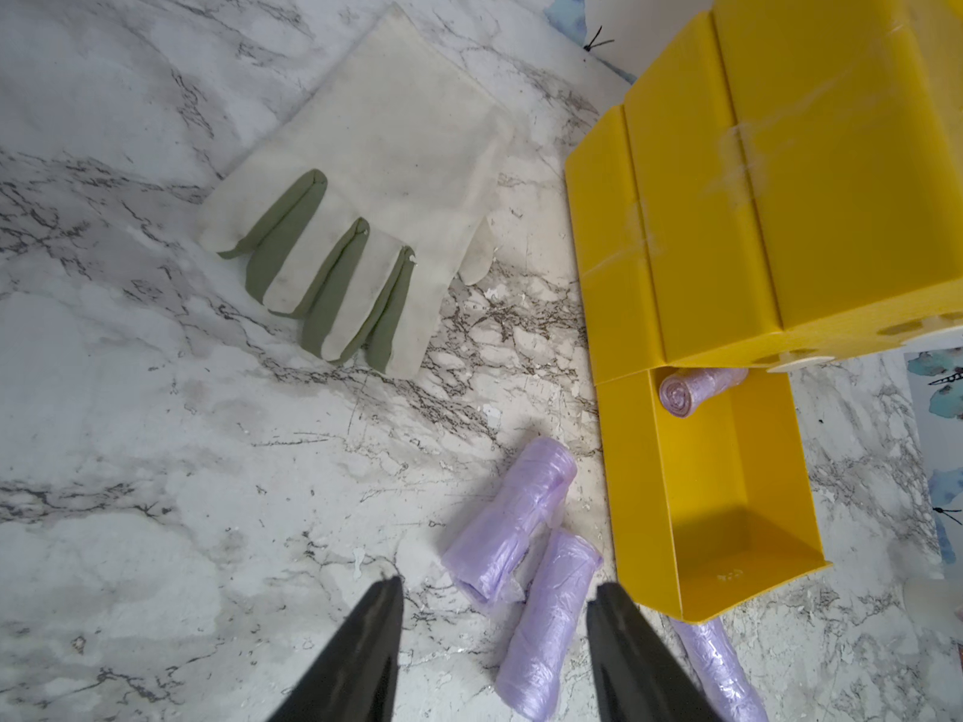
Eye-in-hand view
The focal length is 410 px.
Operator: What's the left-right and up-down distance between where the gripper is pointing and the purple roll at column 540, row 642?
Robot: Shift it 3.0 centimetres right and 16.4 centimetres down.
Operator: Would a 4 centimetres advance of the TCP along its approach vector fall short of the purple roll at column 540, row 642? Yes or no?
Robot: Yes.
